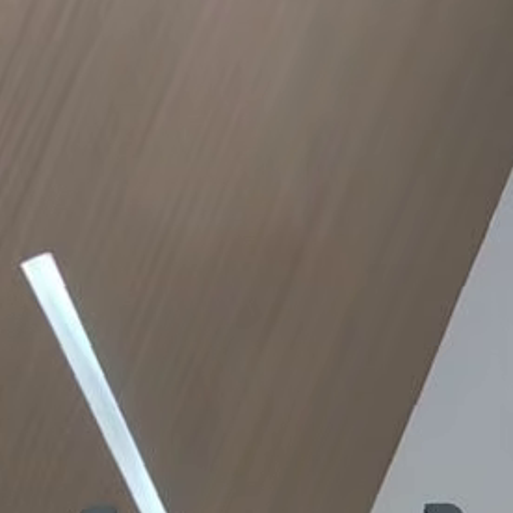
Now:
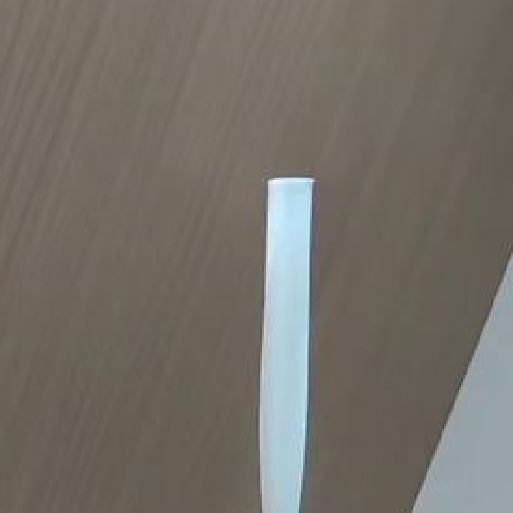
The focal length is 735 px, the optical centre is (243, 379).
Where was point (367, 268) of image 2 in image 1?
[319, 302]
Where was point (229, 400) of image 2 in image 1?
[185, 420]
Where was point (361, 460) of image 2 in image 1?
[312, 482]
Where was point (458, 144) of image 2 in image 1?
[407, 191]
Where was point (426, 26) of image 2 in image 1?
[377, 85]
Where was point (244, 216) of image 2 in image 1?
[203, 251]
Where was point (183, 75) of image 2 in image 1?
[150, 123]
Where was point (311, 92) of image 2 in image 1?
[268, 141]
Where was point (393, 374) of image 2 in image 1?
[343, 402]
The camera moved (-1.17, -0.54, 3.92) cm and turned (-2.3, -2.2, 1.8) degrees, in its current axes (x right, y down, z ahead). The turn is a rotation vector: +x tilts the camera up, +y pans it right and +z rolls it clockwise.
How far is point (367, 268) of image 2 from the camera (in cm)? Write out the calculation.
Same point in image 1: (319, 302)
Lens distortion: small
With the camera's turn undone = (319, 302) rotated by (2.3, 2.2, -1.8) degrees = (345, 269)
Parallax in x = 345 - 367 = -22 px
Pixels from centre = 345 - 243 = 102 px
Depth = (focal length * move right - pixels from centre * move ahead) / parallax = (735 * (-1.17) - 102 * 3.92) / (-22) = (-859.95 - 399.84) / (-22) = -1259.79 / (-22) = 57.3 cm
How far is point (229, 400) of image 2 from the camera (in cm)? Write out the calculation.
Same point in image 1: (185, 420)
Lens distortion: small
With the camera's turn undone = (185, 420) rotated by (2.3, 2.2, -1.8) degrees = (214, 392)
Parallax in x = 214 - 229 = -15 px
Pixels from centre = 214 - 243 = -29 px
Depth = (focal length * move right - pixels from centre * move ahead) / parallax = (735 * (-1.17) - (-29) * 3.92) / (-15) = (-859.95 - (-113.68)) / (-15) = -746.27 / (-15) = 49.8 cm
